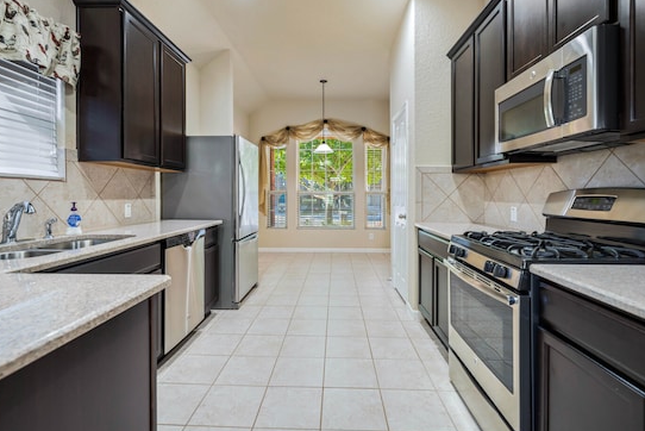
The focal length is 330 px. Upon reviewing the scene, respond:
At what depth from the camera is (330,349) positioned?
8.28 ft

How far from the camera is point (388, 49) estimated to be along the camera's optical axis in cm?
426

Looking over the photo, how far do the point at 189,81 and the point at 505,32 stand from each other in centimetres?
347

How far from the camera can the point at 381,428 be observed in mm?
1693

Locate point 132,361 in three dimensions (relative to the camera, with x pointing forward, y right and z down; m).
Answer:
(0.94, -0.53, 0.40)

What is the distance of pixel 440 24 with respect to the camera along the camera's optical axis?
300 centimetres

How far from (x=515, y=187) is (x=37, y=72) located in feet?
10.8

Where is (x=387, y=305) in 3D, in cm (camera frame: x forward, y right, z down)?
(350, 68, 93)

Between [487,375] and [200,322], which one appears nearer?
[487,375]

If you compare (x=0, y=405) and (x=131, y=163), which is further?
(x=131, y=163)

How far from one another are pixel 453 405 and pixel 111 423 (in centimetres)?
168

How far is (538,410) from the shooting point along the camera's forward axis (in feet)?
4.03

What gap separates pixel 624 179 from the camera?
4.94 feet

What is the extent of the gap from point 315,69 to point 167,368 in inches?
172

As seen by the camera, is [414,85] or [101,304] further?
[414,85]

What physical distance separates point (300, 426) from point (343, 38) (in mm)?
3939

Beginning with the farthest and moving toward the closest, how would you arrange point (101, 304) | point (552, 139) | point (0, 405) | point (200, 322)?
point (200, 322)
point (552, 139)
point (101, 304)
point (0, 405)

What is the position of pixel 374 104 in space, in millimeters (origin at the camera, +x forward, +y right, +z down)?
(6605, 1047, -2253)

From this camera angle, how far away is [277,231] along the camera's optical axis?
22.5 feet

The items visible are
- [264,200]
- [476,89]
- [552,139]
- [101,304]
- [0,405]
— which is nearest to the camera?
[0,405]

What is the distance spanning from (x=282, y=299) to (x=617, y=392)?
10.3 ft

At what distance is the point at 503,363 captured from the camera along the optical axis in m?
1.40

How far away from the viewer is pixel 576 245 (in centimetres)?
142
